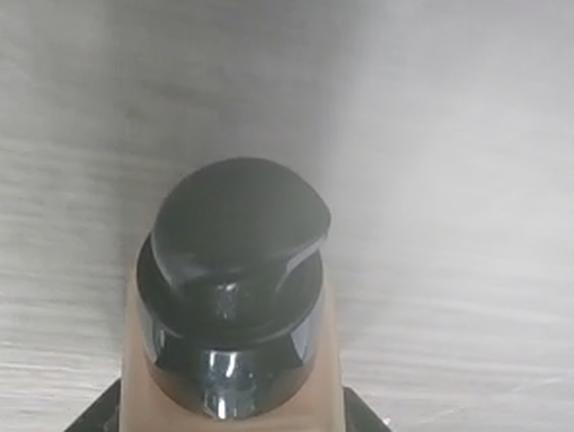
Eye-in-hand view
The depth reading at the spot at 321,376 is one hundred ten millimetres.
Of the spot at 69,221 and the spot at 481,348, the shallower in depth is the spot at 69,221.
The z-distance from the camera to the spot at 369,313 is one hundred fifty-one millimetres.
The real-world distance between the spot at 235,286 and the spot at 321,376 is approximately thirty-one millimetres.
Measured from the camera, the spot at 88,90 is ninety-nine millimetres away.
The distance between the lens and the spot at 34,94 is ninety-eight millimetres.
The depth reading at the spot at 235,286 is eighty-five millimetres.
